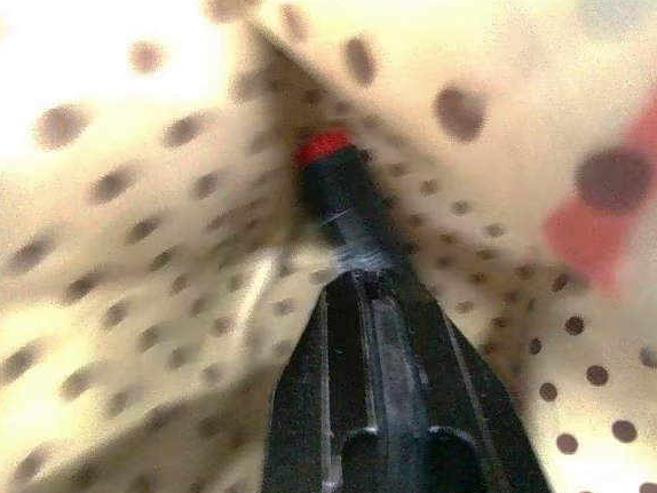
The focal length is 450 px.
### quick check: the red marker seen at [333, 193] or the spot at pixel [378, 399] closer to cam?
The spot at pixel [378, 399].

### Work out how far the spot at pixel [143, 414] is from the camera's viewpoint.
About 8.3 cm.

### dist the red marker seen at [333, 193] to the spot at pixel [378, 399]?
About 5.3 cm.

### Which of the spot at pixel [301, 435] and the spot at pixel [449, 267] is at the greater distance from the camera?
The spot at pixel [449, 267].

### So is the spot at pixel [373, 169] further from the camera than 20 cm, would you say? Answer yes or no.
No.

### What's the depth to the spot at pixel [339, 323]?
About 7.5 cm.

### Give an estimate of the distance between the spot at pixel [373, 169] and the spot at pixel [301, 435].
About 7.2 cm.

